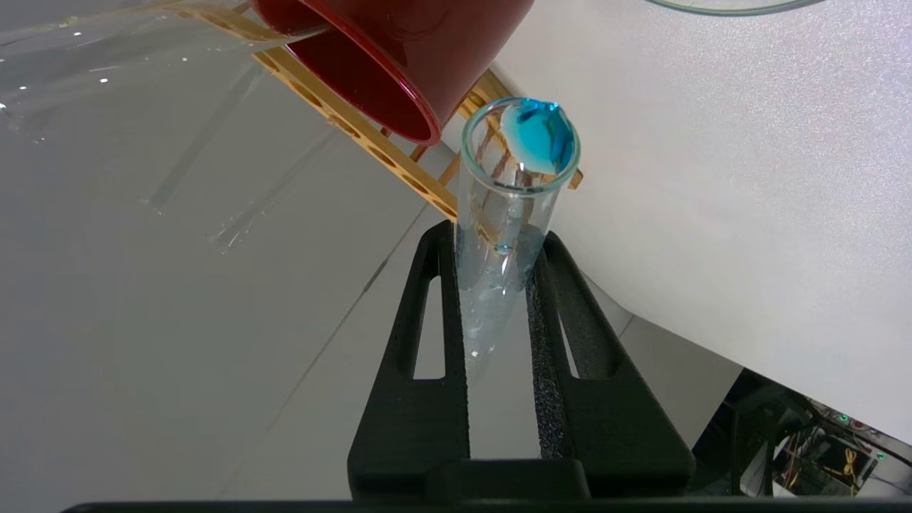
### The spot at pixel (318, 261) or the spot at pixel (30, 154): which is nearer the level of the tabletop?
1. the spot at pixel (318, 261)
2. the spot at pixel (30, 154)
1

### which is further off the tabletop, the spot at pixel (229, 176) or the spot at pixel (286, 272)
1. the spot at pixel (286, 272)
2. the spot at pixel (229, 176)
1

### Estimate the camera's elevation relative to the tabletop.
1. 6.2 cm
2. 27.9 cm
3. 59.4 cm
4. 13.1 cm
4

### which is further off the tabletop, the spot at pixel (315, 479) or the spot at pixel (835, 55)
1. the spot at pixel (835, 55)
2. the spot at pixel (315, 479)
2

